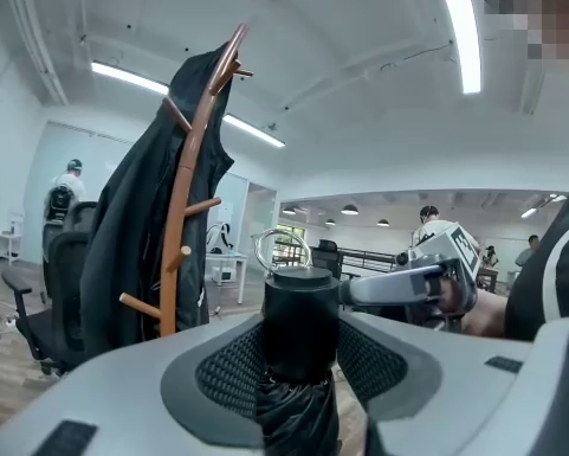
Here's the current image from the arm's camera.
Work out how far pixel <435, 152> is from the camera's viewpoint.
about 234.6 cm

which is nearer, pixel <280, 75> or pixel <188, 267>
pixel <188, 267>

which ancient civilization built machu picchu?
the inca

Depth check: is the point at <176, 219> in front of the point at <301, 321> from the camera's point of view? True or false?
false

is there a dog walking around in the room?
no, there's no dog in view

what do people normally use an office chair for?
sitting at a desk

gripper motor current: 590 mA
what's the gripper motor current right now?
590 mA

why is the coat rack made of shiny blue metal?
it isn't, it's brown and looks wooden

